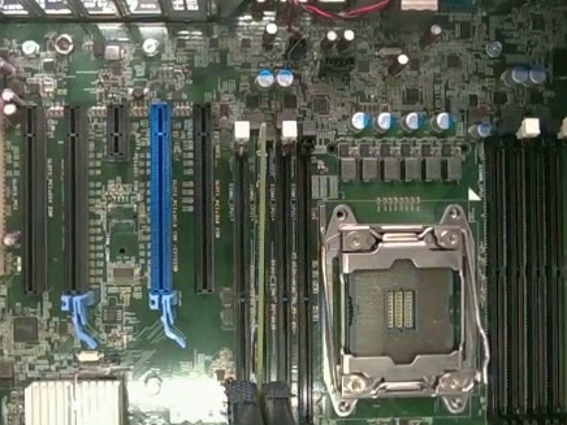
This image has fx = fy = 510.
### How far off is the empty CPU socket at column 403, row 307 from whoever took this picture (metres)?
about 0.259 m

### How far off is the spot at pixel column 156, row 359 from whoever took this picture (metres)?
about 0.247 m

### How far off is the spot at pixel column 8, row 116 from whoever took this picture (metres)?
about 0.232 m

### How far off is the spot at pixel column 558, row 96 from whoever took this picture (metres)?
about 0.272 m

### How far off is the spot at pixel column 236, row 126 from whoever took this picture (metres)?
about 0.234 m

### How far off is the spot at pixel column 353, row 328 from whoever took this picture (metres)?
about 0.256 m

